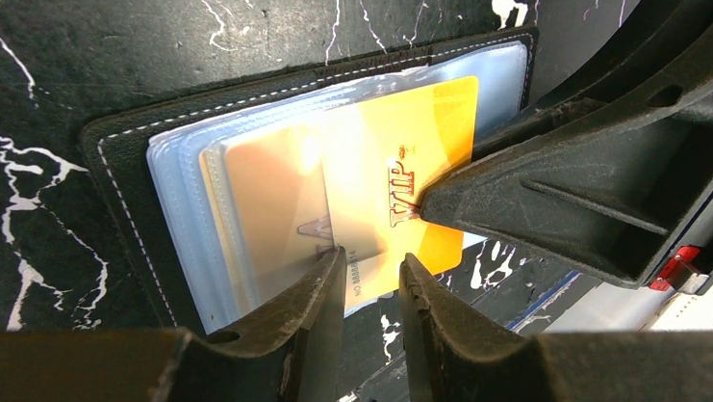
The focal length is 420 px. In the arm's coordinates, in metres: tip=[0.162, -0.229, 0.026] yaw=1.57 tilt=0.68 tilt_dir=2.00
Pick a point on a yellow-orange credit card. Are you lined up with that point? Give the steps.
Yellow-orange credit card: pixel (408, 154)
Going straight down, the gripper lands at: (366, 253)
Offset right in the image: about 0.018 m
Offset up in the image: about 0.034 m
Image right, in the arm's axes = (cos(yaw), sin(yaw)) = (cos(1.57), sin(1.57)) = (0.001, 1.000)
Image up, in the arm's axes = (-sin(yaw), cos(yaw)) = (-1.000, 0.001)
Move = offset right * image right + offset up * image up = 0.018 * (0.001, 1.000) + 0.034 * (-1.000, 0.001) = (-0.034, 0.018) m
Target = tip + move = (0.162, -0.229) + (-0.034, 0.018) = (0.128, -0.211) m
Distance to move = sqrt((-0.034)^2 + 0.018^2) = 0.038 m
Lined up (within 0.02 m)? 0.038 >= 0.02, so no
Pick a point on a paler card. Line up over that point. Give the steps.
Paler card: pixel (264, 202)
Going straight down, the gripper lands at: (366, 253)
Offset right in the image: about -0.031 m
Offset up in the image: about 0.031 m
Image right, in the arm's axes = (cos(yaw), sin(yaw)) = (cos(1.57), sin(1.57)) = (0.001, 1.000)
Image up, in the arm's axes = (-sin(yaw), cos(yaw)) = (-1.000, 0.001)
Move = offset right * image right + offset up * image up = -0.031 * (0.001, 1.000) + 0.031 * (-1.000, 0.001) = (-0.031, -0.031) m
Target = tip + move = (0.162, -0.229) + (-0.031, -0.031) = (0.131, -0.260) m
Distance to move = sqrt((-0.031)^2 + (-0.031)^2) = 0.044 m
Lined up already (within 0.02 m)? 0.044 >= 0.02, so no
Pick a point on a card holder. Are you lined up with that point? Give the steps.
Card holder: pixel (119, 164)
Going straight down, the gripper lands at: (366, 253)
Offset right in the image: about -0.062 m
Offset up in the image: about 0.052 m
Image right, in the arm's axes = (cos(yaw), sin(yaw)) = (cos(1.57), sin(1.57)) = (0.001, 1.000)
Image up, in the arm's axes = (-sin(yaw), cos(yaw)) = (-1.000, 0.001)
Move = offset right * image right + offset up * image up = -0.062 * (0.001, 1.000) + 0.052 * (-1.000, 0.001) = (-0.052, -0.062) m
Target = tip + move = (0.162, -0.229) + (-0.052, -0.062) = (0.110, -0.291) m
Distance to move = sqrt((-0.052)^2 + (-0.062)^2) = 0.081 m
Lined up (within 0.02 m)? 0.081 >= 0.02, so no
